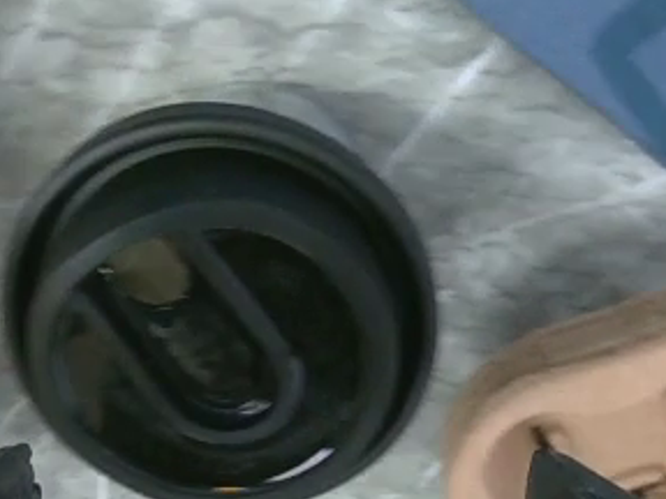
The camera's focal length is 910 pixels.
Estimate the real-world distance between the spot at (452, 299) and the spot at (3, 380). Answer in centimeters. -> 15.1 cm
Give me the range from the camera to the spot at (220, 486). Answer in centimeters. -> 18.3 cm
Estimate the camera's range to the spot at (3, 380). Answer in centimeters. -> 29.9 cm
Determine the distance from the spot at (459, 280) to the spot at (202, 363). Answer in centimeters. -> 12.5 cm
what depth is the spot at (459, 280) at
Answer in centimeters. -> 28.2 cm
